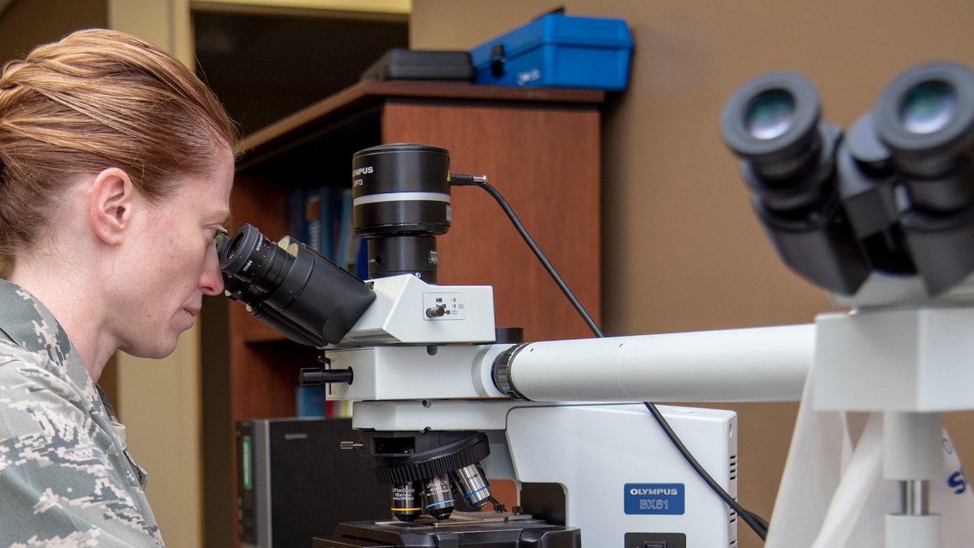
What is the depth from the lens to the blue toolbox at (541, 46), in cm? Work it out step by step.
Opposite edges: (470, 49), (630, 56)
Actual size across the line of sight ~ 26.9 cm
Size in the image = sqrt((630 - 470)**2 + (56 - 49)**2) = 160 px
Focal length ~ 1090 px
Depth = focal length * actual size / size in the image = 1090 * 26.9 / 160 = 183.3 cm
